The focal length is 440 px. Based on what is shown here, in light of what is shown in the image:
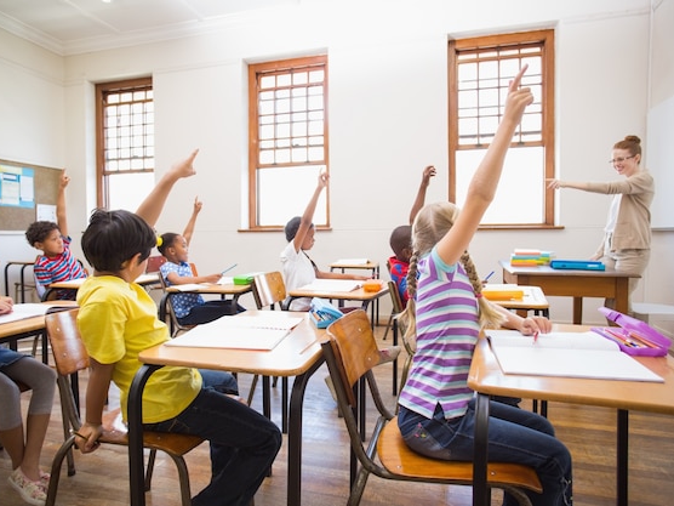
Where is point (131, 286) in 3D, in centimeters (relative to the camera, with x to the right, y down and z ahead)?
(-60, 10, 129)

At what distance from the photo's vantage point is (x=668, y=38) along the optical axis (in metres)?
3.84

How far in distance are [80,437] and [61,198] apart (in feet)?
8.82

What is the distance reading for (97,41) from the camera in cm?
568

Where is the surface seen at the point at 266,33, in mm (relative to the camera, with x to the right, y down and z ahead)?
(-824, -2542, 5108)

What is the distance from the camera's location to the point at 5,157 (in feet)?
16.8

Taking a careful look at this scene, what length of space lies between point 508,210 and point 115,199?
4.99 metres

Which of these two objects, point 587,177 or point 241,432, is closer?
point 241,432

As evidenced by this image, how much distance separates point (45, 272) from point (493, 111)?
4321 mm

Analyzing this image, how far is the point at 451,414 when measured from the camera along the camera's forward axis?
107 cm

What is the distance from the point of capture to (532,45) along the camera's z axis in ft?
14.9

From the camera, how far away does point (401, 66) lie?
4700 mm

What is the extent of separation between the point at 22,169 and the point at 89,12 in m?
2.03

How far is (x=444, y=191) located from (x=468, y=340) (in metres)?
3.65

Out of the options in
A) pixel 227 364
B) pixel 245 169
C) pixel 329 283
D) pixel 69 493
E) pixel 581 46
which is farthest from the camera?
pixel 245 169

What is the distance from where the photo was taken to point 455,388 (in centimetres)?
112

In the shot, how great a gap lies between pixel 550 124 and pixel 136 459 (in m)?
4.65

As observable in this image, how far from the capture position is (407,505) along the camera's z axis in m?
1.58

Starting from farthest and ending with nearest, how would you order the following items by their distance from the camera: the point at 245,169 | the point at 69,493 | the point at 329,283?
the point at 245,169 > the point at 329,283 > the point at 69,493

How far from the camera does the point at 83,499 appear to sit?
1601 mm

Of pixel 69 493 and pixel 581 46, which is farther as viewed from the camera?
pixel 581 46

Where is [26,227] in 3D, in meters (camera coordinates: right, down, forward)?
(-3.84, -0.31, 5.36)

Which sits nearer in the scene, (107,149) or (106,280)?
(106,280)
